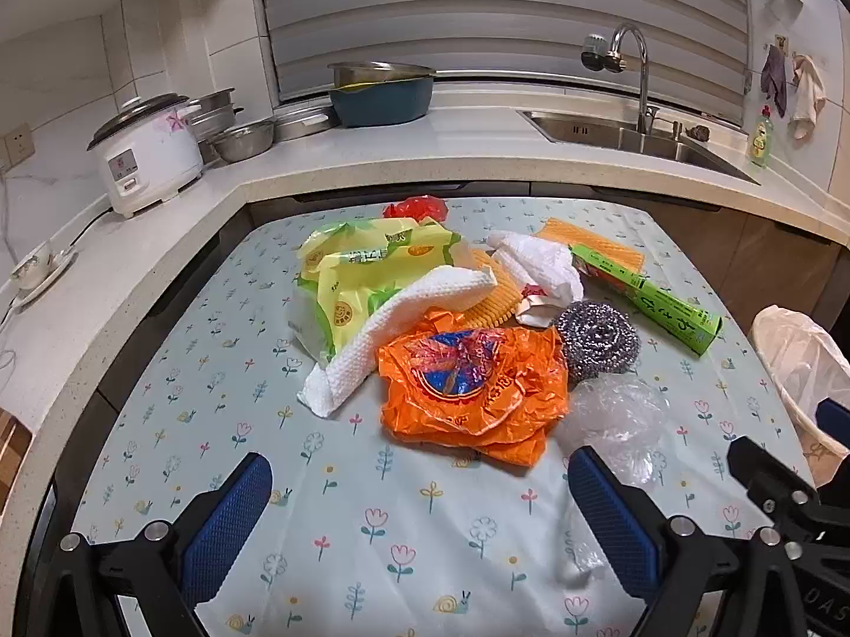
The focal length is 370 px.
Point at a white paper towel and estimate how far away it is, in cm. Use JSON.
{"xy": [392, 328], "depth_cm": 27.8}
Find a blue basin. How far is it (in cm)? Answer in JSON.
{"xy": [383, 101], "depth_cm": 69.7}
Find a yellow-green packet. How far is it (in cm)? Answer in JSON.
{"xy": [357, 269], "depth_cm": 28.6}
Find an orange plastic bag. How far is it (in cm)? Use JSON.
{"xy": [469, 387], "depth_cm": 23.9}
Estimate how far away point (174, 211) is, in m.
0.520
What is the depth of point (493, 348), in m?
0.240
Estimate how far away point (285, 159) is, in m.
0.631
